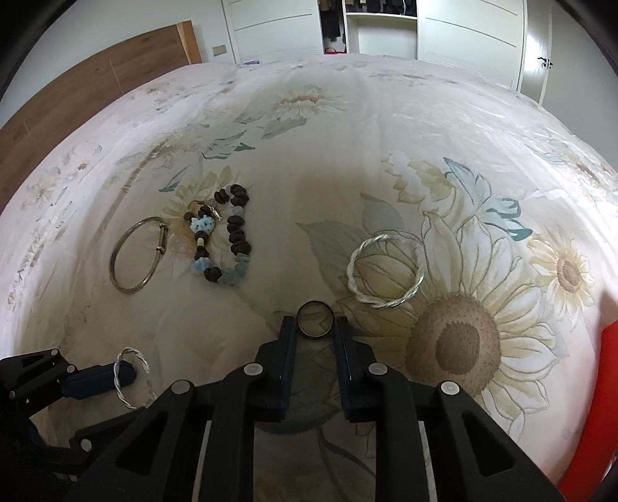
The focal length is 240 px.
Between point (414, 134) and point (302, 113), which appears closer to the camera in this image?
point (414, 134)

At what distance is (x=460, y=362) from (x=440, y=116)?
255 millimetres

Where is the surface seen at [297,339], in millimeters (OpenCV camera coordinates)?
(-8, 36, 108)

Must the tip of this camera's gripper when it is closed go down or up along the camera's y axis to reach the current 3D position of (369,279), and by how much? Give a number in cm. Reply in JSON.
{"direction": "up", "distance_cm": 2.9}

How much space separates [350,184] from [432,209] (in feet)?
0.17

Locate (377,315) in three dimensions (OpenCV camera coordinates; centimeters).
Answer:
(2.9, 2.4, 10.7)

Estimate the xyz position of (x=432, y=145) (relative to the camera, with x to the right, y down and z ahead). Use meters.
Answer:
(0.095, -0.095, 0.157)

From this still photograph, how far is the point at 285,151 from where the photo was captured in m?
0.17

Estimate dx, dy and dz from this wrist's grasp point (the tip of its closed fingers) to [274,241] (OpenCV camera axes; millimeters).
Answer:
(-25, -50, 8)

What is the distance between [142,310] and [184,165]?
0.16 m

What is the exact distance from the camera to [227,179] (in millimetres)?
173

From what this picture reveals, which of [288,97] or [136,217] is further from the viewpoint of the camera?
[288,97]

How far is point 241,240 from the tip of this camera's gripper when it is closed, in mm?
69

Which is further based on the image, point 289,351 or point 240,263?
point 240,263

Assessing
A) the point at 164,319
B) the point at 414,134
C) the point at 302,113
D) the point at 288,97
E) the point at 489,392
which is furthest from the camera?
the point at 288,97

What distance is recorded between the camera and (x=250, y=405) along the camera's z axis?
0.209 feet

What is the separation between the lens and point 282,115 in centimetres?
22.6

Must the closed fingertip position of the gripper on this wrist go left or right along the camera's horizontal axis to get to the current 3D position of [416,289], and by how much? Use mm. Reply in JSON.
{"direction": "right", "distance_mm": 48}

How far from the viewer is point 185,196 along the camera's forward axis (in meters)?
0.18

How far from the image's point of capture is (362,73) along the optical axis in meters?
0.40

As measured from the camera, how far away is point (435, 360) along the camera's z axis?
8.9 cm

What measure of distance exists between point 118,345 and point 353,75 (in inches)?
22.16

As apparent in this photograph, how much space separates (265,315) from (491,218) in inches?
5.57

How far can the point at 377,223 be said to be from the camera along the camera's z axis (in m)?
0.13

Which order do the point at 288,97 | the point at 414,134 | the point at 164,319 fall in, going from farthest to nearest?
1. the point at 288,97
2. the point at 414,134
3. the point at 164,319

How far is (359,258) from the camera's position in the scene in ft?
0.40

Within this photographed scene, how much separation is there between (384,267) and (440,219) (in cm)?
4.3
